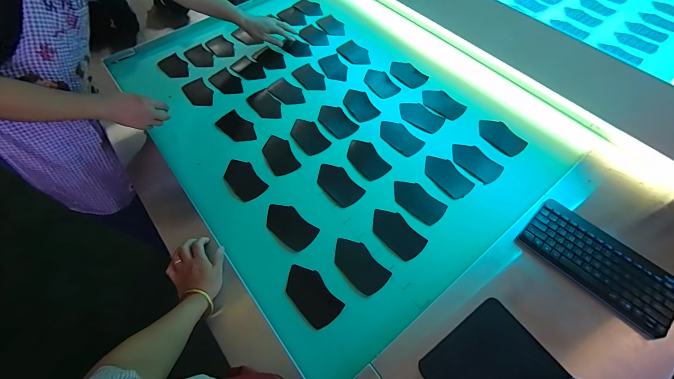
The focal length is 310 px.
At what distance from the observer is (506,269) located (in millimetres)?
626

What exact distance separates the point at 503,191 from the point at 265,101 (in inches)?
28.61

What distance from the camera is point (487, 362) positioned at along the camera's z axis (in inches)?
22.20

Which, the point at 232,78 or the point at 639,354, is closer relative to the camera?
the point at 639,354

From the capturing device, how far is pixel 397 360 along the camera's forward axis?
0.560m

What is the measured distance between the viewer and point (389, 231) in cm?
71.9

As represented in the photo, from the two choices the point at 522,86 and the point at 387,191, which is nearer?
the point at 387,191

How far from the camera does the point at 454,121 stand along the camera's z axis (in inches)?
35.55

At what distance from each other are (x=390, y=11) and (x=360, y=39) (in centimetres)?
23.7

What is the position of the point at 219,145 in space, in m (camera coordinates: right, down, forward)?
(-0.331, -0.124, 0.865)

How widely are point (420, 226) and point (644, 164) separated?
0.562 m

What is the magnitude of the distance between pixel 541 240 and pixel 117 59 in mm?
1380

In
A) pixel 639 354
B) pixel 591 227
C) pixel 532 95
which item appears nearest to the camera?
pixel 639 354

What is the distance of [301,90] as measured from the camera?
38.47 inches

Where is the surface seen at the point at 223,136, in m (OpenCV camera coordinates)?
(-0.328, -0.154, 0.884)

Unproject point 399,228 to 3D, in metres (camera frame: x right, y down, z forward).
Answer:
(0.148, 0.092, 0.722)

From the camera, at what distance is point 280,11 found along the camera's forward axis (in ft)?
4.056

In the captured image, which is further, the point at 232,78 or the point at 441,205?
the point at 232,78

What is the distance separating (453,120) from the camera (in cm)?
90.2

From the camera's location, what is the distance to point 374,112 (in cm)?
92.3

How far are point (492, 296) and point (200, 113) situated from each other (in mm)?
907

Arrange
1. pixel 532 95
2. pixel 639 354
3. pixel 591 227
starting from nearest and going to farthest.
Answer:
1. pixel 639 354
2. pixel 591 227
3. pixel 532 95

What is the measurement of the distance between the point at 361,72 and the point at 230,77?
0.437m
